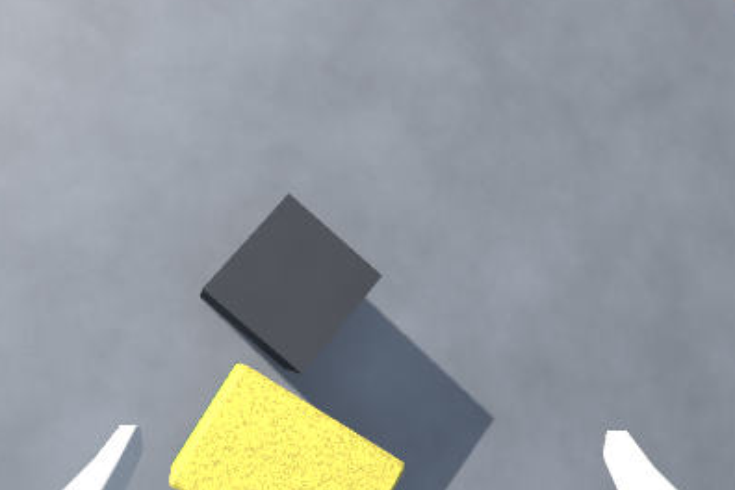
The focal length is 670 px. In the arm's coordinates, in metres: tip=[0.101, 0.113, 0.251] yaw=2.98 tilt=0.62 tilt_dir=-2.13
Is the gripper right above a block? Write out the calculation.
Block: pixel (290, 286)
Where the gripper would land if lowered vertically: (246, 372)
Offset right in the image ≈ 0.015 m
Offset up in the image ≈ 0.037 m
Image right, in the arm's axes = (cos(yaw), sin(yaw)) = (cos(2.98), sin(2.98)) = (-0.987, 0.161)
Image up, in the arm's axes = (-sin(yaw), cos(yaw)) = (-0.161, -0.987)
Move = offset right × image right + offset up × image up = 0.015 × (-0.987, 0.161) + 0.037 × (-0.161, -0.987) = (-0.021, -0.034) m
Target = tip + move = (0.101, 0.113) + (-0.021, -0.034) = (0.080, 0.079) m
Distance to move = √((-0.021)² + (-0.034)²) = 0.040 m
Lined up (within 0.02 m)? 0.040 ≥ 0.02, so no
